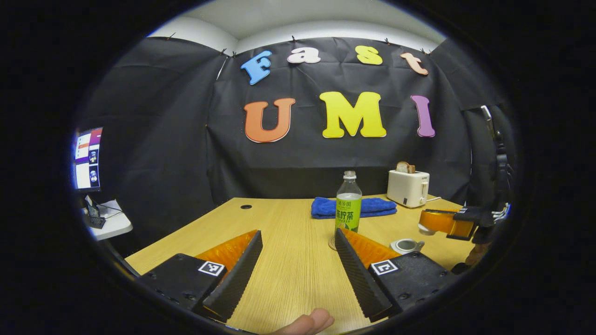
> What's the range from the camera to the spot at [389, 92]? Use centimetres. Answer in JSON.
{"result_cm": 73}
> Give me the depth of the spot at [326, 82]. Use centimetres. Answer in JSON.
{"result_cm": 78}
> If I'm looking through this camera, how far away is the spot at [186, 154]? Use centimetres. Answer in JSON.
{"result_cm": 66}
